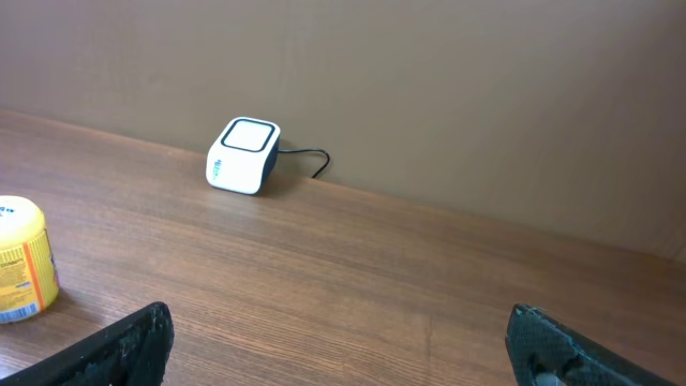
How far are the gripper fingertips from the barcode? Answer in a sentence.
I'd put it at 0.321 m.
